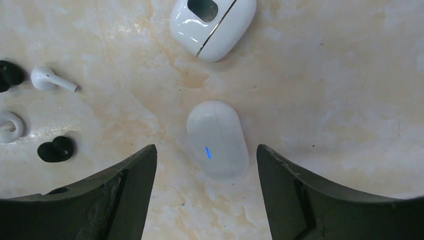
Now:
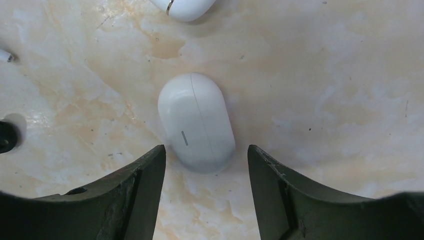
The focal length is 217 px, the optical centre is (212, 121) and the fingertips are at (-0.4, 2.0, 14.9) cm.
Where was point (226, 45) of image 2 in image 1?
[242, 77]
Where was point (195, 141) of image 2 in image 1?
[215, 155]
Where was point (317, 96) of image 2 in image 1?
[319, 118]
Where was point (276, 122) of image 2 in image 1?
[284, 139]
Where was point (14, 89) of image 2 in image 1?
[75, 112]
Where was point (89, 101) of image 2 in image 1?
[131, 121]
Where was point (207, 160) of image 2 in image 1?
[225, 170]
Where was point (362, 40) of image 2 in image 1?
[355, 72]
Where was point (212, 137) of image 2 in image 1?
[230, 151]
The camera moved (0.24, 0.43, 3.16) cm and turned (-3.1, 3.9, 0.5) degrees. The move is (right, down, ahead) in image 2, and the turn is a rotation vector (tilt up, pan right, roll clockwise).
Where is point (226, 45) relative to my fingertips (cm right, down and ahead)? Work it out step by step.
In image 1: (242, 77)
Lens distortion: small
With the camera's turn undone = (242, 77) rotated by (3.1, -3.9, -0.5) degrees = (227, 65)
Shift in y = 65 - 45 = 20 px
Pixels from centre = 65 - 121 = -56 px
Depth = (focal length · move down - pixels from centre · move ahead) / shift = (217 · 0.43 - (-56) · 3.16) / 20 = (93.31 - (-176.96)) / 20 = 270.27 / 20 = 13.5 cm
Right of the camera = (x - centre x) · depth / focal length = (226 - 212) · 13.5 / 217 = 0.9 cm
Down from the camera = (y - centre y) · depth / focal length = (45 - 121) · 13.5 / 217 = -4.7 cm
Offset = (right, down, depth) - fingertips = (0.9, -4.7, 13.5) - (-0.4, 2.0, 14.9) = (1.3, -6.7, -1.4) cm
Is that point where the fingertips would close? no
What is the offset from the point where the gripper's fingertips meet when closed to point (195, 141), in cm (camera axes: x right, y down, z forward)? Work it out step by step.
In image 1: (215, 155)
Lens distortion: small
With the camera's turn undone = (215, 155) rotated by (3.1, -3.9, -0.5) degrees = (200, 143)
Shift in x = 200 - 195 = 5 px, too small to triangulate
Depth by eye ≈ 13.3 cm
Right of the camera = (x - centre x) · depth / focal length = (195 - 212) · 13.3 / 217 = -1.0 cm
Down from the camera = (y - centre y) · depth / focal length = (141 - 121) · 13.3 / 217 = 1.2 cm
Offset = (right, down, depth) - fingertips = (-1.0, 1.2, 13.3) - (-0.4, 2.0, 14.9) = (-0.6, -0.8, -1.6) cm
Is that point where the fingertips would close? maybe
